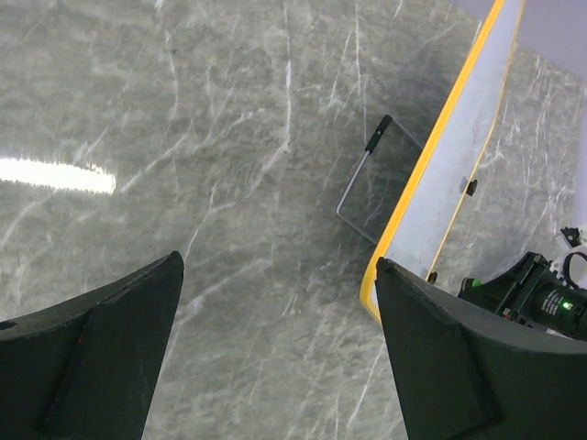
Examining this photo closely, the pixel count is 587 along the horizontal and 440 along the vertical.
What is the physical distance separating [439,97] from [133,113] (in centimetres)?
41.0

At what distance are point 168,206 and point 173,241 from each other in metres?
0.034

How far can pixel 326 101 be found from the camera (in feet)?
1.395

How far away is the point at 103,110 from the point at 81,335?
29.6 cm

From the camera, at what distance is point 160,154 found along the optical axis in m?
0.342

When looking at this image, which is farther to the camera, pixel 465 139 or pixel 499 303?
pixel 499 303

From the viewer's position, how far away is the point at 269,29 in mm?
390

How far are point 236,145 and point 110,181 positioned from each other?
0.126m

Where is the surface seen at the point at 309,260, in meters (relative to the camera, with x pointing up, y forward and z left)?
(-0.045, 0.422, -0.020)

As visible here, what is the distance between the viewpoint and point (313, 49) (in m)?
0.415

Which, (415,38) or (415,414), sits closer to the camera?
(415,414)

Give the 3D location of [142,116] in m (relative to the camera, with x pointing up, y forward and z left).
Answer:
(0.099, 0.334, 0.140)

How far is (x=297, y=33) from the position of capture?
0.406 metres

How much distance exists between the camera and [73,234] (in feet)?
1.022

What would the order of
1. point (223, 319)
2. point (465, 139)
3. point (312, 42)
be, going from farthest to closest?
point (312, 42)
point (223, 319)
point (465, 139)

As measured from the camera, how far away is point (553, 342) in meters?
0.065

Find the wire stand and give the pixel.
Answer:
(375, 138)

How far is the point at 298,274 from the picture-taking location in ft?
1.364
